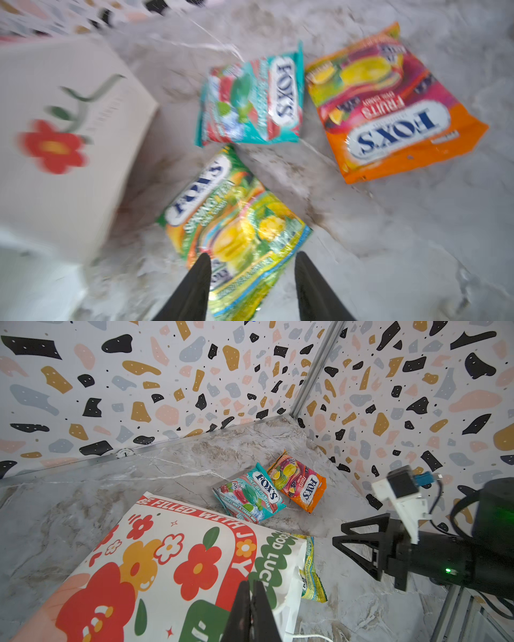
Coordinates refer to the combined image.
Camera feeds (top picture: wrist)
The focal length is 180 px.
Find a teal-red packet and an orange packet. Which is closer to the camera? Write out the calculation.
Teal-red packet: at (250, 102), depth ≈ 23.4 cm
Orange packet: at (390, 111), depth ≈ 19.5 cm
Comparison: 19.5 < 23.4
Closer: orange packet
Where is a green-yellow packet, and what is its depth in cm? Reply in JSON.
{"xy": [236, 227], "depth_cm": 20.2}
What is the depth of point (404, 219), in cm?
18.8
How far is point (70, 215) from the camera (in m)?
0.128
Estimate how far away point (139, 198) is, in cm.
27.2
